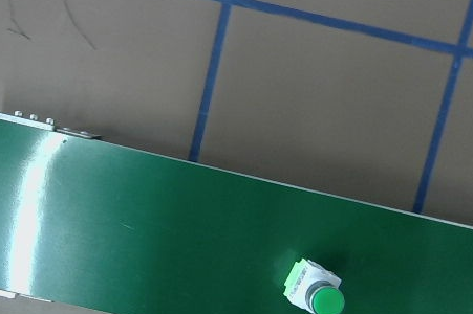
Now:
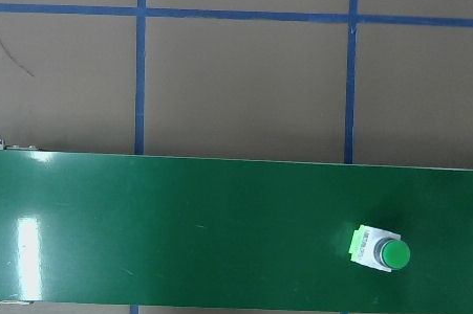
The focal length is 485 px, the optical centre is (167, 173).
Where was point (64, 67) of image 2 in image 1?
[130, 45]
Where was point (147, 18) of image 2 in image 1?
[233, 7]
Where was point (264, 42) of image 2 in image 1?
[357, 59]
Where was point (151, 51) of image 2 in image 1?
[230, 46]
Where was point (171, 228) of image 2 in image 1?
[220, 251]
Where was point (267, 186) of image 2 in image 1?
[335, 226]
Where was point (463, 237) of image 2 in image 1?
out of view
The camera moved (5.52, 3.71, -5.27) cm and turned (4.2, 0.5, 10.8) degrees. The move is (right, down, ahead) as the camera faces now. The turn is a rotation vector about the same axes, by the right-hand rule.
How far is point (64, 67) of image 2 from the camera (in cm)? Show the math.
In image 1: (130, 45)
Lens distortion: small
Corrected for the turn = (130, 45) rotated by (-4.2, -0.5, -10.8) degrees = (107, 91)
Parallax in x = 107 − 64 = 43 px
Pixels from centre = 107 − 167 = -60 px
Depth = (focal length × move right − pixels from centre × move ahead) / parallax = (485 × 5.52 − (-60) × (-5.27)) / 43 = (2677.2 − 316.2) / 43 = 2361 / 43 = 54.9 cm
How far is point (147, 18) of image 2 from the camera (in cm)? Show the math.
In image 1: (233, 7)
Lens distortion: small
Corrected for the turn = (233, 7) rotated by (-4.2, -0.5, -10.8) degrees = (199, 37)
Parallax in x = 199 − 147 = 52 px
Pixels from centre = 199 − 167 = 32 px
Depth = (focal length × move right − pixels from centre × move ahead) / parallax = (485 × 5.52 − 32 × (-5.27)) / 52 = (2677.2 − (-168.64)) / 52 = 2845.84 / 52 = 54.7 cm
